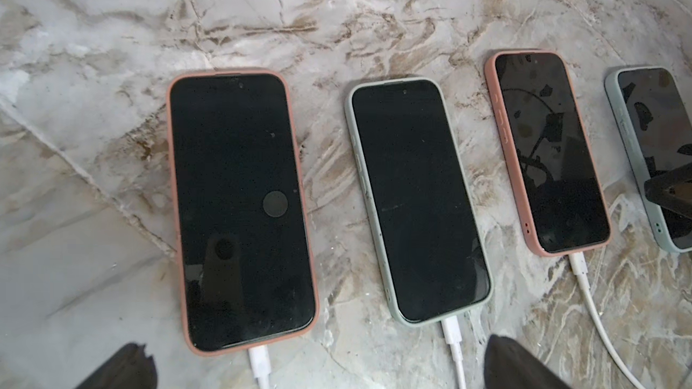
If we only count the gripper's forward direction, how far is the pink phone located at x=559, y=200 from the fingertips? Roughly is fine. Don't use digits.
Sixteen centimetres.
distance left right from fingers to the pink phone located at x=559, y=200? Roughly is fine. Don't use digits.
Right by eighteen centimetres.
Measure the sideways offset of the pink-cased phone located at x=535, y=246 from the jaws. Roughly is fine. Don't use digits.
Right by fifteen centimetres.
